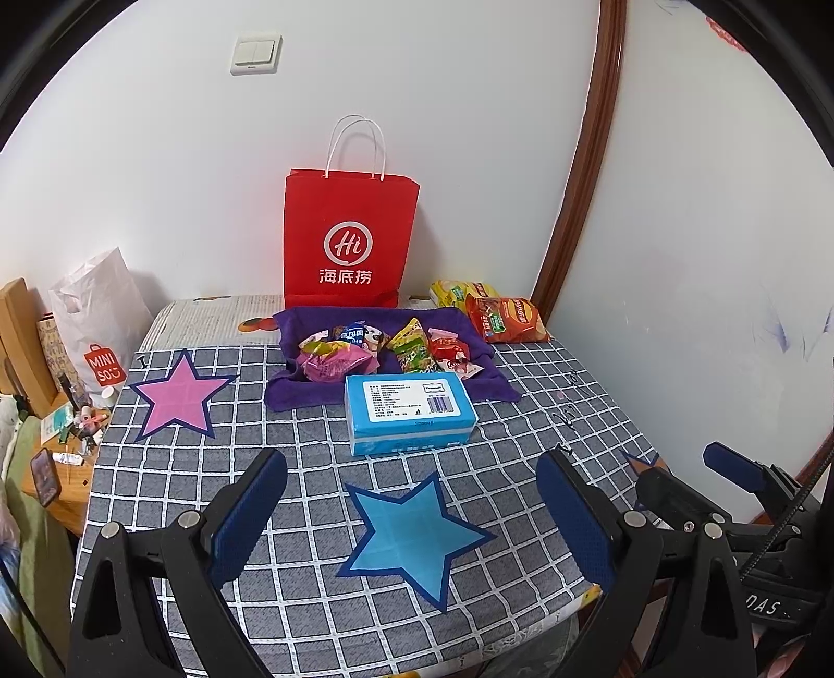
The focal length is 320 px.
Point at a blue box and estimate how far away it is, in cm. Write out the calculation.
Position in the image: (395, 413)
Edges: (346, 416), (471, 405)
Span in the image = √((471 − 346)² + (416 − 405)²) = 125 px
Physical span ≈ 15.8 cm
Distance from the camera = focal length × physical span / span in the image = 320 × 15.8 / 125 = 40.4 cm
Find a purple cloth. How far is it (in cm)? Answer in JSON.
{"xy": [287, 389], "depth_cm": 40.3}
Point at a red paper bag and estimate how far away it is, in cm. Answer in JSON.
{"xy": [345, 222], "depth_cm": 49.3}
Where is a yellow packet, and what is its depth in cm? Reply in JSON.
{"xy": [447, 292], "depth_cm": 68.7}
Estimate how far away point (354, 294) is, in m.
0.591
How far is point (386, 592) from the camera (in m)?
0.249
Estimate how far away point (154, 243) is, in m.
0.467
